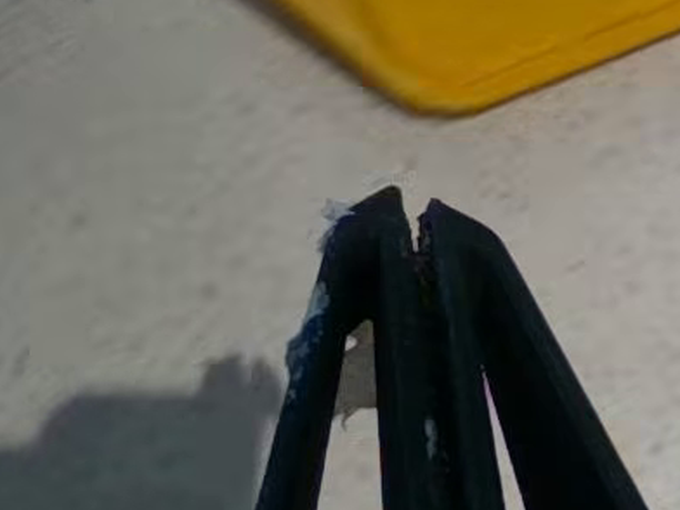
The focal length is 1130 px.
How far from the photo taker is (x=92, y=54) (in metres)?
0.32

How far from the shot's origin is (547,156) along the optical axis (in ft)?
1.02

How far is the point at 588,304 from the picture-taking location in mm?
297

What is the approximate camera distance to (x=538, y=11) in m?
0.32

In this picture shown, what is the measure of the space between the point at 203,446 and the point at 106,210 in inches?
2.74

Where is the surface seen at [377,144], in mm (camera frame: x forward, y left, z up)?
(311, -10, 30)

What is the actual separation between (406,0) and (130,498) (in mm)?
155

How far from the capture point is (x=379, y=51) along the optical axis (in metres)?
0.32

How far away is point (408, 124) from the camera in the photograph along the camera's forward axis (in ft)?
1.03

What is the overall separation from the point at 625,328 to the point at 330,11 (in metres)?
0.12

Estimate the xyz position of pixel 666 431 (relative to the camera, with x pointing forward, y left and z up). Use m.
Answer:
(0.287, -0.082, -0.044)

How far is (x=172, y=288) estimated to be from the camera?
297 millimetres

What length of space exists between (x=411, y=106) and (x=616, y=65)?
5.9 centimetres

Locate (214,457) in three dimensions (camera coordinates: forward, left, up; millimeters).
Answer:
(283, 32, -51)

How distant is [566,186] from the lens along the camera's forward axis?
0.31 meters

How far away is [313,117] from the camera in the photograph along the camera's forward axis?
1.027 feet
